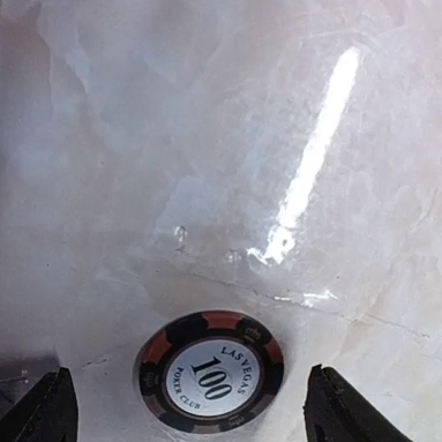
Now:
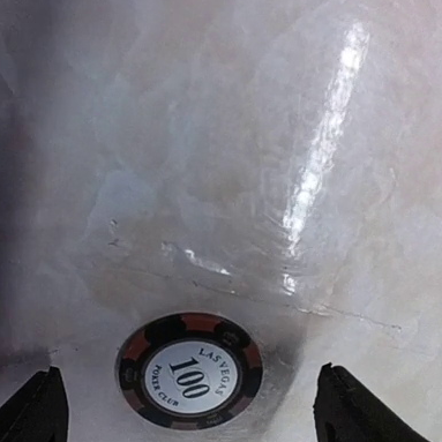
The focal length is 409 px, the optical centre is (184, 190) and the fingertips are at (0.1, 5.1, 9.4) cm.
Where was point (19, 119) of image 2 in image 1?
[89, 117]
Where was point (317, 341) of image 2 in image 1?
[359, 348]
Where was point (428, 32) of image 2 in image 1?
out of view
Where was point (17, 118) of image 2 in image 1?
[88, 116]
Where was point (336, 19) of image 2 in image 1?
[393, 47]
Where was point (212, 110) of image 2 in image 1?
[285, 123]
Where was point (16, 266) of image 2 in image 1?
[73, 271]
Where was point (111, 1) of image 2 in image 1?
[194, 8]
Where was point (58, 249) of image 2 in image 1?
[120, 255]
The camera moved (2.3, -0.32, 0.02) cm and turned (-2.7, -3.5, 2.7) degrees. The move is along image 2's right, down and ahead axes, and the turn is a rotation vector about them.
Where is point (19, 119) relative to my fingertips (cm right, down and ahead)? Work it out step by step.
In image 1: (89, 117)
Lens distortion: too large to triangulate
Depth by eye ≈ 9.3 cm
Right of the camera ≈ -4.0 cm
Down from the camera ≈ -1.7 cm
Offset = (right, down, depth) − fingertips = (-4.0, -1.7, 9.3) − (0.1, 5.1, 9.4) = (-4.1, -6.8, -0.1) cm
Between the fingers? no
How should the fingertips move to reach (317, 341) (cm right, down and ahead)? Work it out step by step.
In image 1: (359, 348)
Lens distortion: too large to triangulate
Depth by eye ≈ 10.7 cm
Right of the camera ≈ 3.8 cm
Down from the camera ≈ 4.3 cm
Offset = (right, down, depth) − fingertips = (3.8, 4.3, 10.7) − (0.1, 5.1, 9.4) = (3.7, -0.8, 1.3) cm
Between the fingers? maybe
